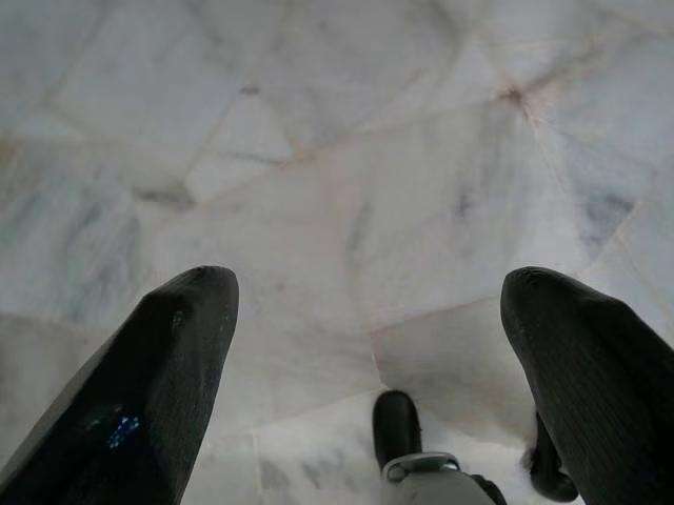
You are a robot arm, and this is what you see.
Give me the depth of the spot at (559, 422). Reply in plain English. I'd say 77 mm.
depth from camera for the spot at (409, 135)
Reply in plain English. That's 734 mm.
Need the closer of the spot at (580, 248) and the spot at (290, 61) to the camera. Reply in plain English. The spot at (580, 248) is in front.
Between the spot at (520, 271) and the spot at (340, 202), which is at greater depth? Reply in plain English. The spot at (340, 202) lies farther out.
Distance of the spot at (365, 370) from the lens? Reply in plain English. It's 668 mm away.
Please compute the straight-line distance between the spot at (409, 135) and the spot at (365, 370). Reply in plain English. About 400 mm apart.
